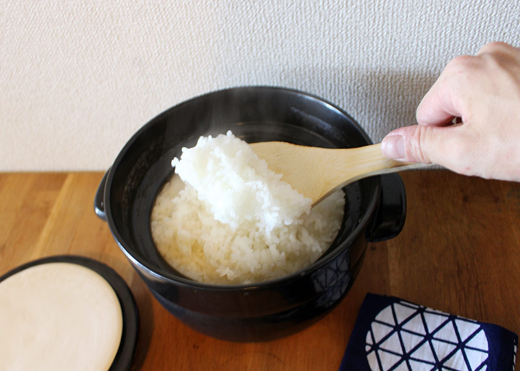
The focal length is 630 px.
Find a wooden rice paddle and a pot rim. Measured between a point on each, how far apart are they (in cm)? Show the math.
Wooden rice paddle: pixel (325, 165), depth ≈ 49.5 cm
Pot rim: pixel (236, 286), depth ≈ 41.9 cm
Difference across the image ≈ 10.6 cm
Depth difference = 49.5 − 41.9 = 7.6 cm
Distance = √(difference across the image² + depth difference²) = √(10.6² + 7.6²) = 13.0 cm
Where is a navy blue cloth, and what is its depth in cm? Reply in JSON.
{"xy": [424, 340], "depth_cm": 48.0}
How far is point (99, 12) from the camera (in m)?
0.55
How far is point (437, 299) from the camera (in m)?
0.52
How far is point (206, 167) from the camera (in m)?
0.48
